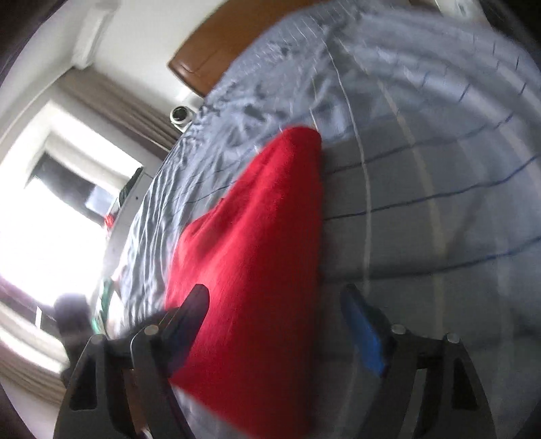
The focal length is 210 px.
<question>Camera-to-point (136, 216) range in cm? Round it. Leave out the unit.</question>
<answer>71</answer>
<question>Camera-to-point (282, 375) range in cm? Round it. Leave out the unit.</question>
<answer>10</answer>
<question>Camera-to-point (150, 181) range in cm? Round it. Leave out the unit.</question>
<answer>186</answer>
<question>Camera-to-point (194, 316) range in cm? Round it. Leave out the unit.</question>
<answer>9</answer>
